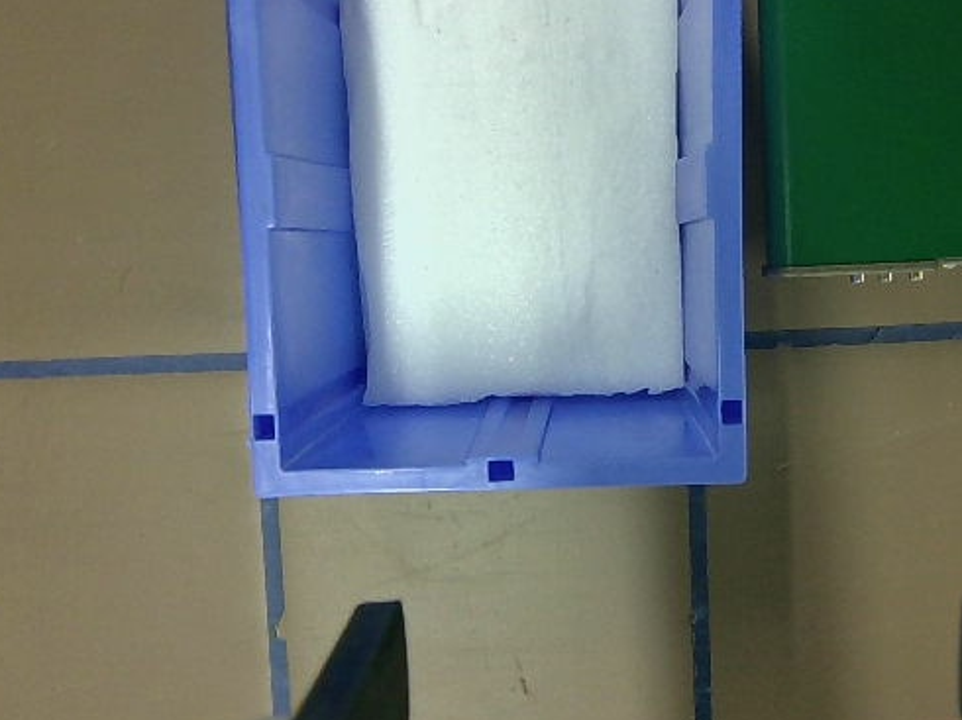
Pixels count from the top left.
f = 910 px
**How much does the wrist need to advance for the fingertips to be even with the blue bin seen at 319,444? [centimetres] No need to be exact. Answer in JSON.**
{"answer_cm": 24}

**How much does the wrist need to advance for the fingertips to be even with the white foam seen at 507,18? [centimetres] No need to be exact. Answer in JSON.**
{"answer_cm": 33}

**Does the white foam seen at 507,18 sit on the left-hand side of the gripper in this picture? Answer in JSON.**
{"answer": true}

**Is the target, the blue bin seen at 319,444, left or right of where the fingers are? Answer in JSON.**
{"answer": "left"}

